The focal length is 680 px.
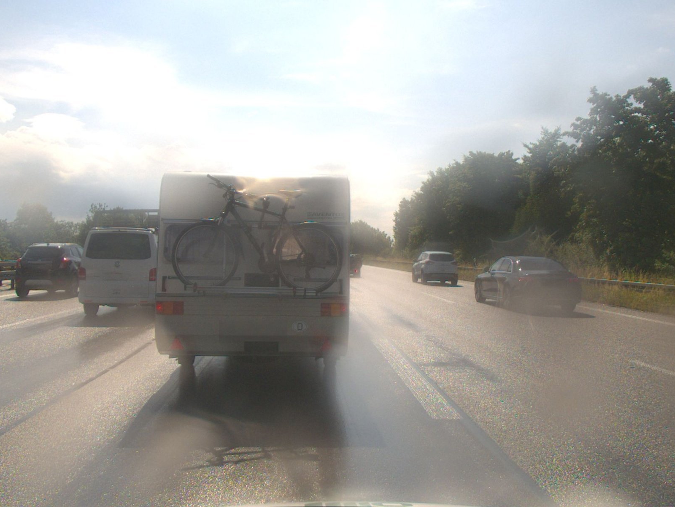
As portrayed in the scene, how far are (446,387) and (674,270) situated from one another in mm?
20071

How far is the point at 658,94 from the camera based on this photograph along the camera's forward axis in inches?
1210

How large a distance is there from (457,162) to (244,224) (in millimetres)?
53356

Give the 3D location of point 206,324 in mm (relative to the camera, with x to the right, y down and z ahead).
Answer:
(-1401, 728, 7287)

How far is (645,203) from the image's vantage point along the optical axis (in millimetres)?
27840

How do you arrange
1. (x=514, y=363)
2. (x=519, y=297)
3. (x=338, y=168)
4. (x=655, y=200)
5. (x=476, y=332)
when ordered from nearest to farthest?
1. (x=338, y=168)
2. (x=514, y=363)
3. (x=476, y=332)
4. (x=519, y=297)
5. (x=655, y=200)

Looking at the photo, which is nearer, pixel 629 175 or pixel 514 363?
pixel 514 363

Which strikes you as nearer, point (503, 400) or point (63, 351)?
point (503, 400)

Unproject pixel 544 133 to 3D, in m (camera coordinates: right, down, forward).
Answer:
(14.60, -8.05, 48.42)

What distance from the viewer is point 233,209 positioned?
7.14 m

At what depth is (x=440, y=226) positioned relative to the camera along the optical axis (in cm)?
6795

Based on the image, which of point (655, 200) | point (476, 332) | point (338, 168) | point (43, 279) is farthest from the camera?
point (655, 200)

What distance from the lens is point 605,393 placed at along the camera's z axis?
300 inches

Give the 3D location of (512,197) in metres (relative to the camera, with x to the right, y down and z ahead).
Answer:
(12.53, -3.83, 49.05)

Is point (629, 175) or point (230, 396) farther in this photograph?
point (629, 175)

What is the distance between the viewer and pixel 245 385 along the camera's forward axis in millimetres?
7398

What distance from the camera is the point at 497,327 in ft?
47.6

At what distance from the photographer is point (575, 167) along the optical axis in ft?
104

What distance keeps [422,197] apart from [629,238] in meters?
41.6

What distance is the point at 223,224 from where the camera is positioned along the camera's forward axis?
709 cm

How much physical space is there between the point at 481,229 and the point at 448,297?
28.2 meters

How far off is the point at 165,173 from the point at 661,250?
80.7ft

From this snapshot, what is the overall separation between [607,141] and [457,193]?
22.3 m
